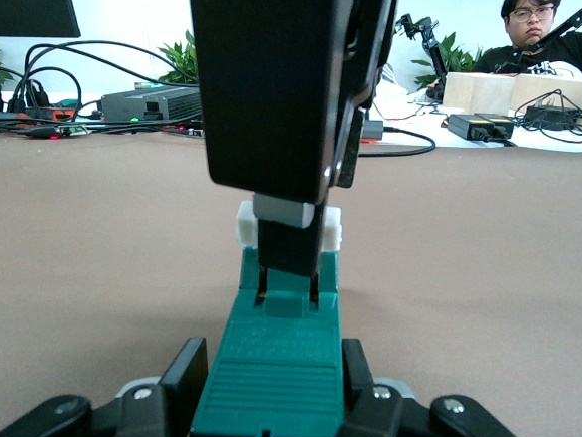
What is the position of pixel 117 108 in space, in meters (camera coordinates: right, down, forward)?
(-0.299, -0.189, 0.686)

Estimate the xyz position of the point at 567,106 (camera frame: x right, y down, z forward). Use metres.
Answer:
(0.558, -0.225, 0.764)

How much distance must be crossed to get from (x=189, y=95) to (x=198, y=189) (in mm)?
407

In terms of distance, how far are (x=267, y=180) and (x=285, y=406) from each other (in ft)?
0.21

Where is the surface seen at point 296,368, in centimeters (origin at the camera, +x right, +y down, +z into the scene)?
(0.2, 4.8, 12.4)

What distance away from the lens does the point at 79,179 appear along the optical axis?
1.362 feet

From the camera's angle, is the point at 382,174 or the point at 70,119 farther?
the point at 70,119

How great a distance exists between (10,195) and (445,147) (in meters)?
0.53

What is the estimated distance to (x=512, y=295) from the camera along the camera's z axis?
214 millimetres

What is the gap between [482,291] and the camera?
0.719ft

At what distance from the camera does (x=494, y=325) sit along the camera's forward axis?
0.19 meters

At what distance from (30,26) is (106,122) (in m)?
0.26

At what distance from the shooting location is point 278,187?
0.11m

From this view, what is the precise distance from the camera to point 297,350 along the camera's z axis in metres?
0.13

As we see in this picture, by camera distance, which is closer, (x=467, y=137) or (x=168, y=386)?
(x=168, y=386)

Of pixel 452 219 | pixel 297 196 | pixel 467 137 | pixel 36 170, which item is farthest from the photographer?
pixel 467 137

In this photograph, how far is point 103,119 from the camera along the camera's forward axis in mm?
718

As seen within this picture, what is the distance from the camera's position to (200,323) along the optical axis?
0.634 ft

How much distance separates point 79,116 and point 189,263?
2.243 feet

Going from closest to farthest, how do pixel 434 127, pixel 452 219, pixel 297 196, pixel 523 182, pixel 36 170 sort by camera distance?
1. pixel 297 196
2. pixel 452 219
3. pixel 523 182
4. pixel 36 170
5. pixel 434 127

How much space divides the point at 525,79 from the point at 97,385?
104.2cm

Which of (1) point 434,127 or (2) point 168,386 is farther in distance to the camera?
(1) point 434,127

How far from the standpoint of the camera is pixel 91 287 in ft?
0.73
